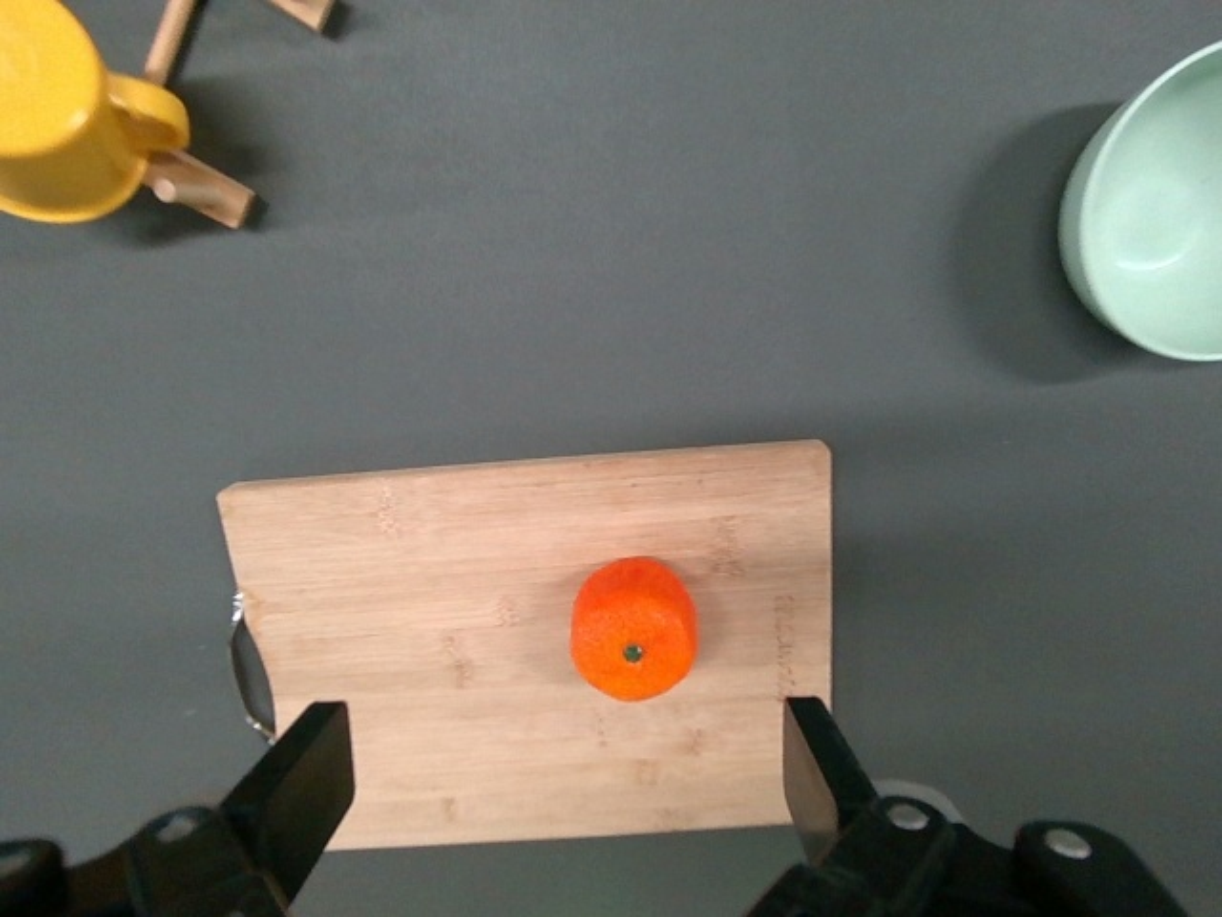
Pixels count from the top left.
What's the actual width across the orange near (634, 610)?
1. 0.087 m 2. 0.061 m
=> 2. 0.061 m
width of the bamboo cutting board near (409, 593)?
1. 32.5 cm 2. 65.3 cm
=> 1. 32.5 cm
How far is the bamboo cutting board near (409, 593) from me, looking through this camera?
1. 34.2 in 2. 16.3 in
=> 2. 16.3 in
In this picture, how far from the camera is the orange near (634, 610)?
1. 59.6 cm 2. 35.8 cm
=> 2. 35.8 cm
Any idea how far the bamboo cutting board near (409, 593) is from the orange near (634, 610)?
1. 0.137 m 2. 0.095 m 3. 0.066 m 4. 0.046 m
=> 1. 0.137 m
